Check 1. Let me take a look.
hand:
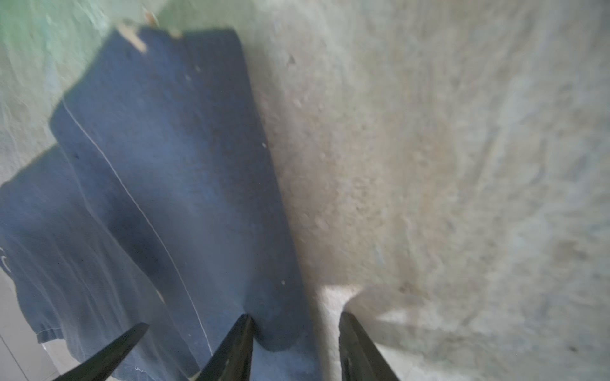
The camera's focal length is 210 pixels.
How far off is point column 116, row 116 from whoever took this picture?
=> 7.4 centimetres
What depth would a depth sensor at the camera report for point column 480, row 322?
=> 7.1 centimetres
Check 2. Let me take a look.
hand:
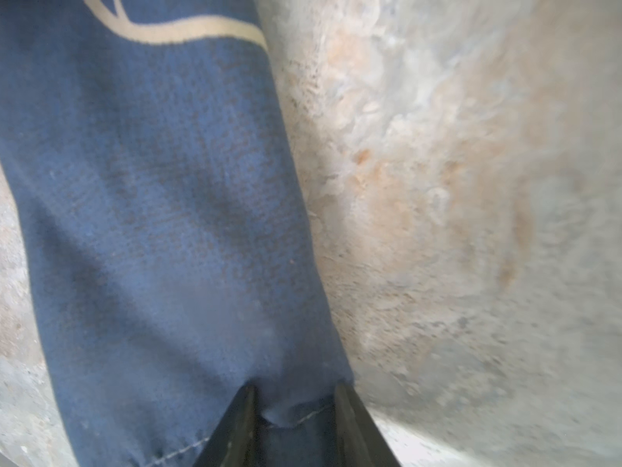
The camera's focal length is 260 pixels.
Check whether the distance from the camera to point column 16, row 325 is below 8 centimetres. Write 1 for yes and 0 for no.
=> 0
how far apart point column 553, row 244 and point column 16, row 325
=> 28.8 centimetres
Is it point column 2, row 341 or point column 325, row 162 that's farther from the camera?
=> point column 2, row 341
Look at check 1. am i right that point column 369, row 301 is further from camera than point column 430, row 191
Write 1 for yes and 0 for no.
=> 1
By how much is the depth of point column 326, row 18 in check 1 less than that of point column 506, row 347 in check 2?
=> 2.1 centimetres
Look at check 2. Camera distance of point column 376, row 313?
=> 9.5 centimetres
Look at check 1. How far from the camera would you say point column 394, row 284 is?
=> 8.0 centimetres
